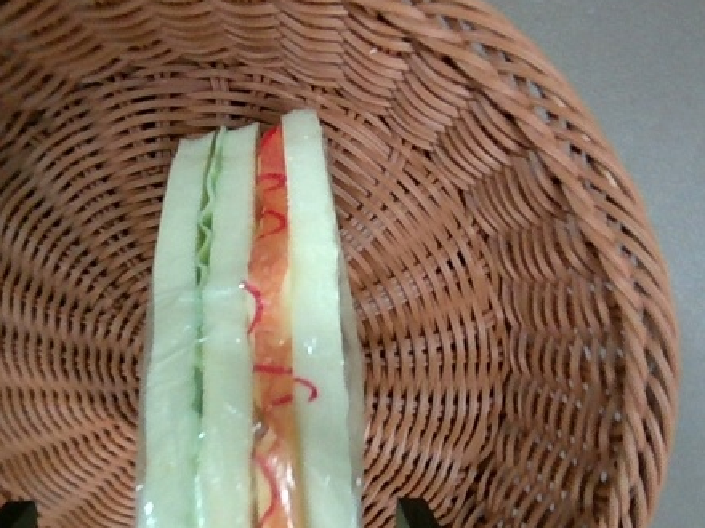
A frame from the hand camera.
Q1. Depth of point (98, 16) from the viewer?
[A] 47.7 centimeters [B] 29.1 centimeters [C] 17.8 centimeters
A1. [C]

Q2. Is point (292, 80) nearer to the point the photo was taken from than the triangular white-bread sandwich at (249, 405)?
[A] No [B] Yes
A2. [A]

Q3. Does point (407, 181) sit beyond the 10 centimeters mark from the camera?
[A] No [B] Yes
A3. [B]

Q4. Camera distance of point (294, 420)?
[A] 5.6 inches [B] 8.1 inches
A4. [A]

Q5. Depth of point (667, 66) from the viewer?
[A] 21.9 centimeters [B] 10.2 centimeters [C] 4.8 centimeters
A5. [A]

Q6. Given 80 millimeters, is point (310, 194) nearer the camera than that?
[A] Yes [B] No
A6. [B]

